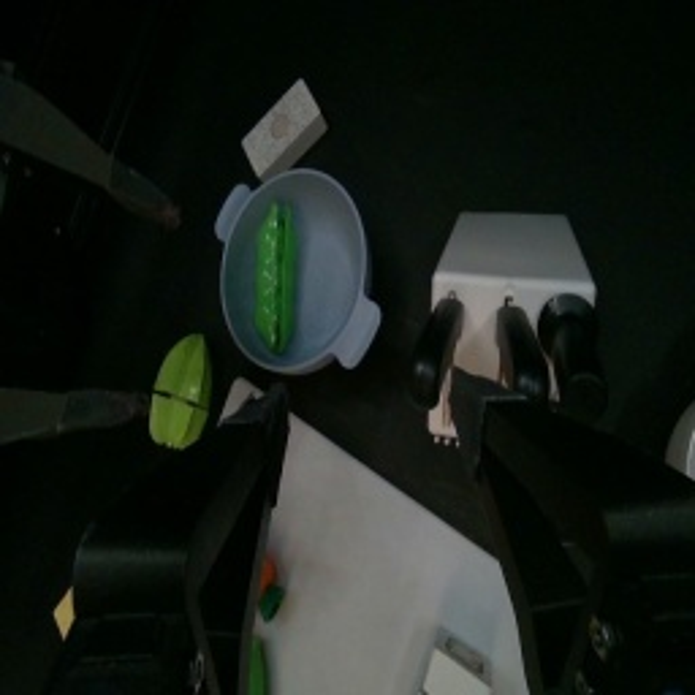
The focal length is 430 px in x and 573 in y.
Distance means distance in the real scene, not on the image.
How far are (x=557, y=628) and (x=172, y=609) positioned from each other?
3.37 inches

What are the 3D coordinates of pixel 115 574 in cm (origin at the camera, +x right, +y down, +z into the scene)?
(-3.9, 2.8, 7.0)

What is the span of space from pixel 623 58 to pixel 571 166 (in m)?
0.077

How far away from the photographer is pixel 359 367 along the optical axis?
1.171 ft

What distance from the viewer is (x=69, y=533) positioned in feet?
1.365

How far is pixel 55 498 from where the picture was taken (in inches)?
16.87

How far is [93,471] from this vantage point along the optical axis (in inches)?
16.52

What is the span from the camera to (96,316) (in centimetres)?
45.6

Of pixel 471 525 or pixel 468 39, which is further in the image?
pixel 468 39

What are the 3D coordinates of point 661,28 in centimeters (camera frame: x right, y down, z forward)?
(24.1, -18.4, 32.7)

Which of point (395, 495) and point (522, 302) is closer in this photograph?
point (522, 302)

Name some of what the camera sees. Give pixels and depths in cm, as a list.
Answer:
- white knife block [517,259]: 22.0 cm
- green pea pod [275,242]: 35.9 cm

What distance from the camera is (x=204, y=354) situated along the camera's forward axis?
1.249 feet

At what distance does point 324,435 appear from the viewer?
14.02 inches

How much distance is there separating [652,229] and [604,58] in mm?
115

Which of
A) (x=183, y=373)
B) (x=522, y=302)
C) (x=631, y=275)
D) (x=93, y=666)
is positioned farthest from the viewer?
(x=183, y=373)

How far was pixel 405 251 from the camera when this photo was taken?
0.362 metres

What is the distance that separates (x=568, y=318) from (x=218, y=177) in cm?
37.0
